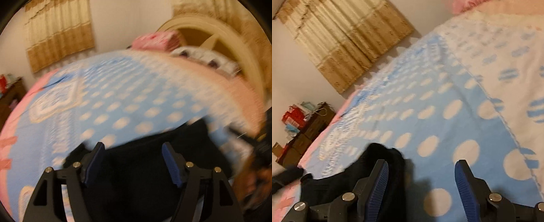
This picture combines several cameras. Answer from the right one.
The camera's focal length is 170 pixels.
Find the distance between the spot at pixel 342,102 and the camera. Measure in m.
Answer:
About 2.733 meters.
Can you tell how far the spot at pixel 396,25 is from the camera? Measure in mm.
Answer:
Its depth is about 2077 millimeters.
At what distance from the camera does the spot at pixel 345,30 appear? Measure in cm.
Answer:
Its depth is about 213.1 centimeters.
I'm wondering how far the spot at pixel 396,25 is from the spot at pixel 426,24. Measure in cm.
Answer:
Roughly 39.5 centimeters.
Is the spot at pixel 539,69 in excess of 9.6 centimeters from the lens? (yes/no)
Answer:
Yes.
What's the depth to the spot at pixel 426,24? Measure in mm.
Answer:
That's 2096 millimeters.
